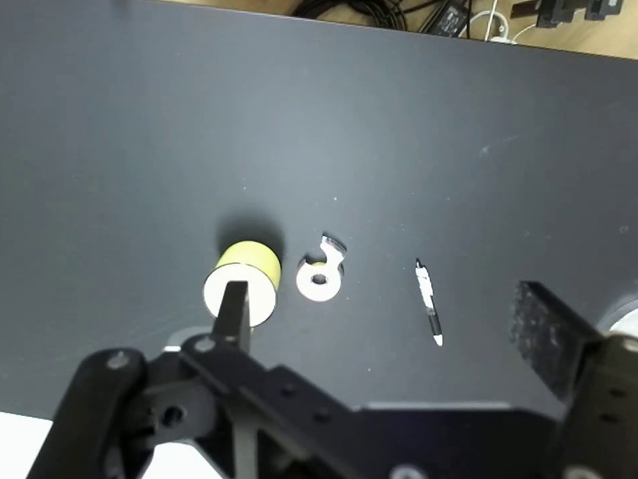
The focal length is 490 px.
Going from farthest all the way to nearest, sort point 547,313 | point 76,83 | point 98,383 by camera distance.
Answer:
point 76,83 > point 547,313 > point 98,383

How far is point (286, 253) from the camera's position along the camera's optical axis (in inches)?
26.76

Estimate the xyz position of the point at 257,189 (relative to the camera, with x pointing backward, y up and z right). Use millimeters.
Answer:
(-644, 67, -82)

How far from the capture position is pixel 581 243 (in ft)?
2.153

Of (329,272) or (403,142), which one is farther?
(329,272)

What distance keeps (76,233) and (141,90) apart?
23.4cm

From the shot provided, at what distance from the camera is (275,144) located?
620mm

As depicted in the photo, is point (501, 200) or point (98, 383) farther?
point (501, 200)

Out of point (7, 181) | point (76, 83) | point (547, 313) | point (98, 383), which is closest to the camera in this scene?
point (98, 383)

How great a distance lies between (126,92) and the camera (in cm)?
60.1

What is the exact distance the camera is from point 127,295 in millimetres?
719

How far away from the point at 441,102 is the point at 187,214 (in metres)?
0.359

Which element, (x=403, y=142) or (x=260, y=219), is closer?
(x=403, y=142)

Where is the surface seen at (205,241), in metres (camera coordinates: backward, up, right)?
(-0.678, -0.003, -0.161)

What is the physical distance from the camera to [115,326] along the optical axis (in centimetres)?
74.3

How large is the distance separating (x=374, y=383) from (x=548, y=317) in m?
0.655

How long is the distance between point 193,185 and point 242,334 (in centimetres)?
54.3

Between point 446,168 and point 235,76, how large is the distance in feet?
0.936

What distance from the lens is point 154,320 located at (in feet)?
2.412

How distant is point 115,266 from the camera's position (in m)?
0.700

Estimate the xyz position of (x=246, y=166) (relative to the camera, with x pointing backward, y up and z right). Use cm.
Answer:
(-63.3, 9.5, -9.5)

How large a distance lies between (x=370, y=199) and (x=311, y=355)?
0.871 ft

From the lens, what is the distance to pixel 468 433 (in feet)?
0.298
